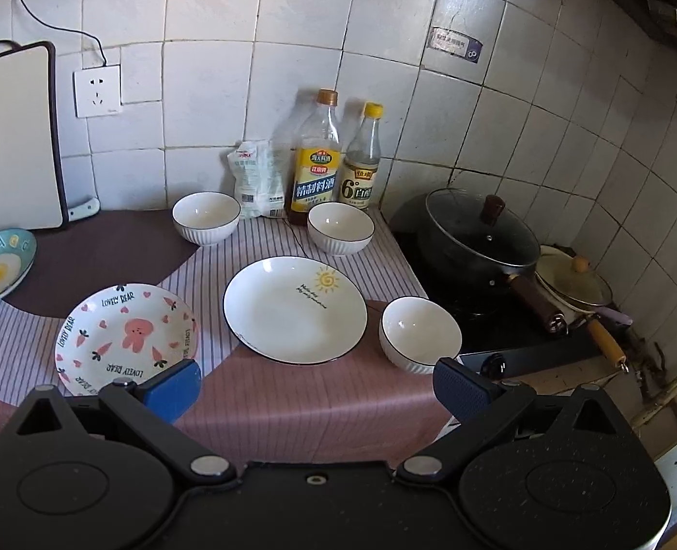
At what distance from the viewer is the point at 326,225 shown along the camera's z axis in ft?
2.184

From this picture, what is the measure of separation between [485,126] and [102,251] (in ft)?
2.652

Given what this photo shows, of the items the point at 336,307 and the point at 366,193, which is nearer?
the point at 336,307

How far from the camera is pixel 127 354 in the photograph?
401mm

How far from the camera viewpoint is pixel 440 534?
4.2cm

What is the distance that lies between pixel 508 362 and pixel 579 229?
2.368 feet

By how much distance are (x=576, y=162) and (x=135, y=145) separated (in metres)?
1.093

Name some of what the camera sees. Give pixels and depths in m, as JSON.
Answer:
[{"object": "lidded black pan", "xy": [481, 236], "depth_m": 0.612}]

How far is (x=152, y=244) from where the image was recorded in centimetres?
57.2

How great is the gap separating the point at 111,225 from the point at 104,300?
8.93 inches

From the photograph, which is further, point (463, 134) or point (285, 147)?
point (463, 134)

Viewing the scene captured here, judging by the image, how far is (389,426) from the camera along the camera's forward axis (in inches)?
19.24

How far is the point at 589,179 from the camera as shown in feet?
2.933

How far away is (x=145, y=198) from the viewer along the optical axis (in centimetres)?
63.7

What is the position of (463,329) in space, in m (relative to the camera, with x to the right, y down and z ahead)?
(0.235, 0.101, 0.645)

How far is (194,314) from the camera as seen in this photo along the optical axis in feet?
1.597

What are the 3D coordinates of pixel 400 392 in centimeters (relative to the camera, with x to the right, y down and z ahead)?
(8.5, 15.8, 46.6)

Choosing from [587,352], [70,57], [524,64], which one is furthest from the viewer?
[587,352]
